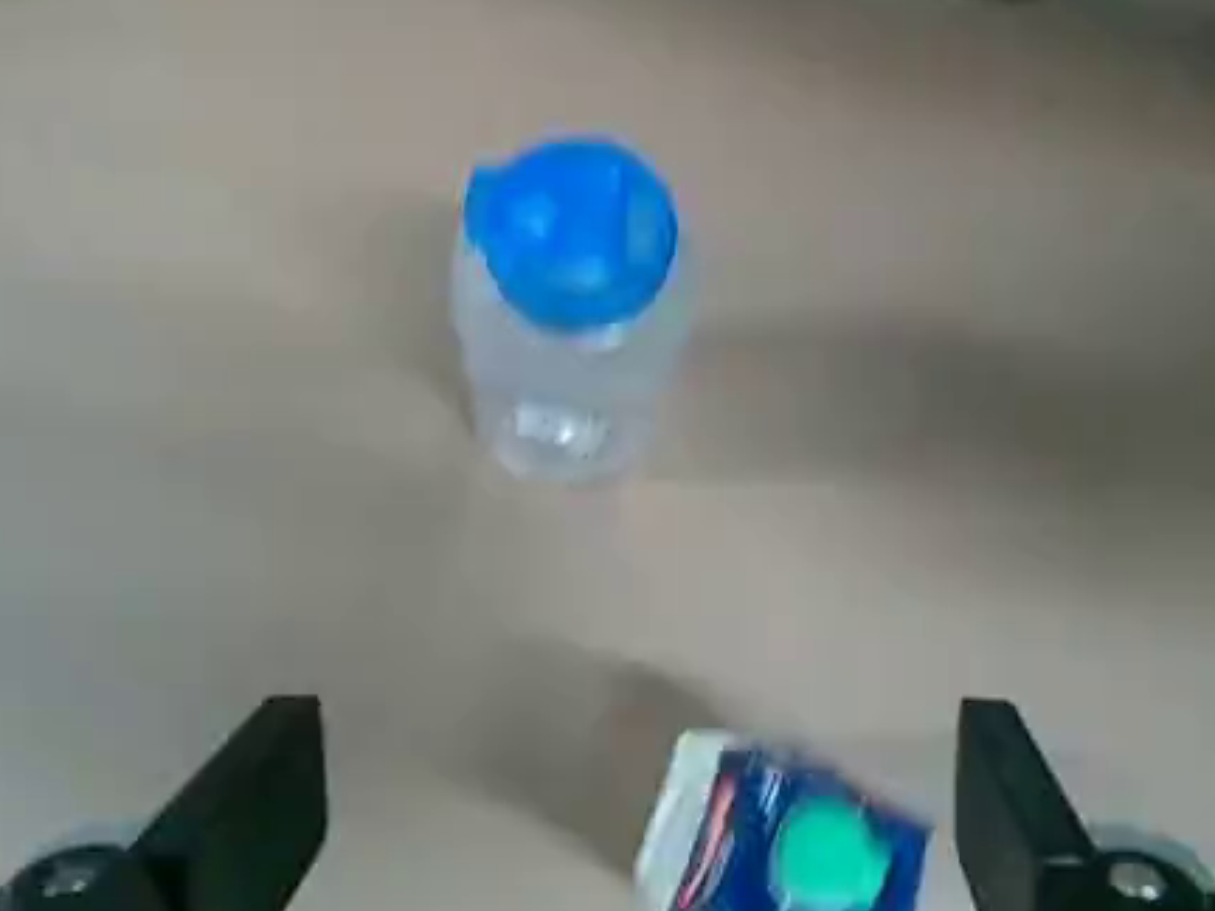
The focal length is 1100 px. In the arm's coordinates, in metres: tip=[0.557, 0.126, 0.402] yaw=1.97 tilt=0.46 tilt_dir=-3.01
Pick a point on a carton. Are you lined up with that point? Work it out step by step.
Carton: pixel (791, 878)
Spot straight below the gripper: (597, 714)
Error right in the picture ≈ 0.059 m
Error up in the picture ≈ -0.050 m
Picture right, in the arm's axes = (cos(yaw), sin(yaw)) = (cos(1.97), sin(1.97)) = (-0.389, 0.921)
Picture up, in the arm's axes = (-sin(yaw), cos(yaw)) = (-0.921, -0.389)
Move = error right × picture right + error up × picture up = 0.059 × (-0.389, 0.921) + (-0.050) × (-0.921, -0.389) = (0.023, 0.074) m
Goal = tip + move = (0.557, 0.126) + (0.023, 0.074) = (0.580, 0.200) m
Distance to move = √(0.023² + 0.074²) = 0.077 m
Lined up (within 0.02 m)? 0.077 ≥ 0.02, so no
